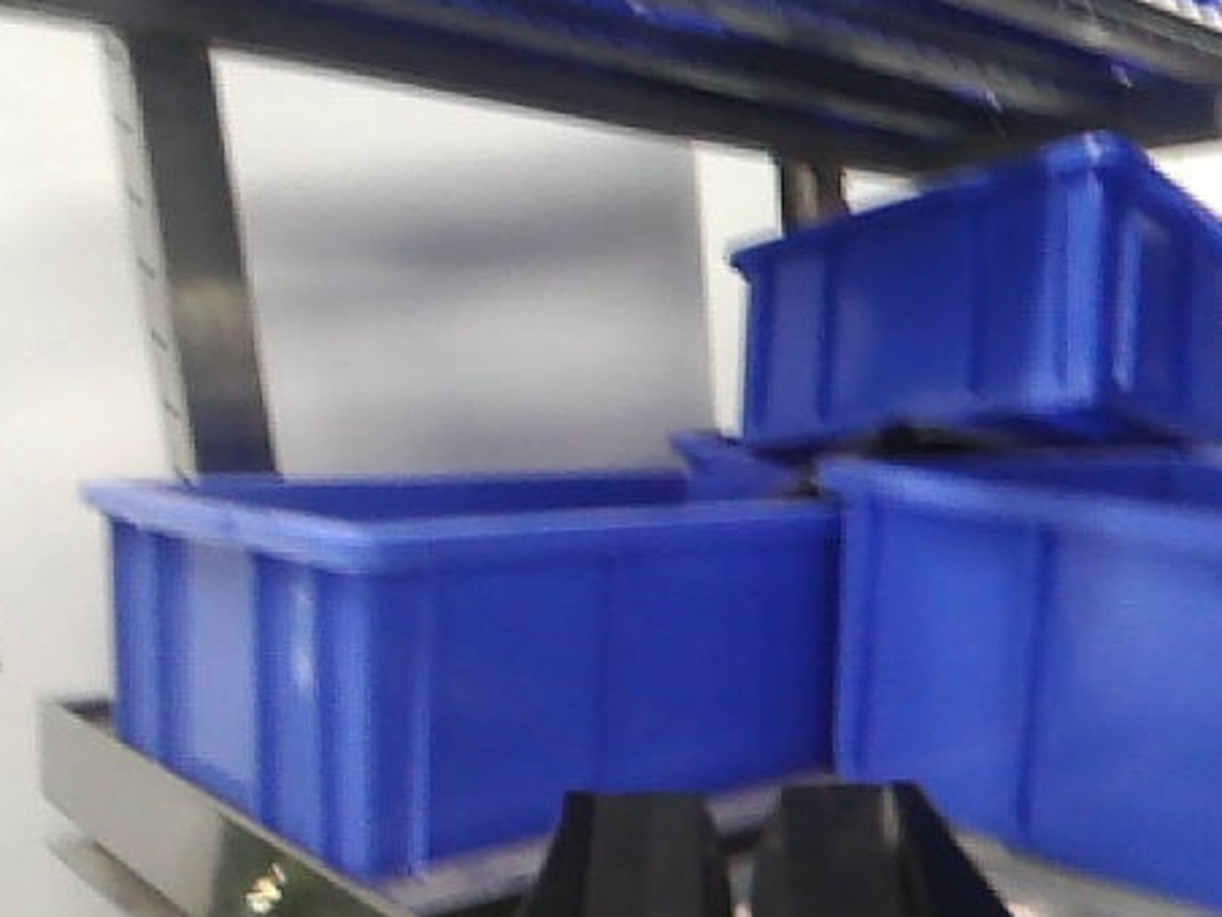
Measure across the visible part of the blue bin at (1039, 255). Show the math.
Real span ≈ 18.1 cm
Edge pixels: (1039, 155), (1039, 428)
Span in pixels = 428 − 155 = 273 px
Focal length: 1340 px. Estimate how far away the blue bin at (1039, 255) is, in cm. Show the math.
Depth = focal length × real span ÷ span in pixels = 1340 × 18.1 ÷ 273 = 88.8 cm
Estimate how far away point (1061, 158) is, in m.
0.878
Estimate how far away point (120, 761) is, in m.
0.810
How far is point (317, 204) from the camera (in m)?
1.076
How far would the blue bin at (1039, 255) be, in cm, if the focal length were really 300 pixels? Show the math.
Depth = focal length × real span ÷ span in pixels = 300 × 18.1 ÷ 273 = 19.9 cm
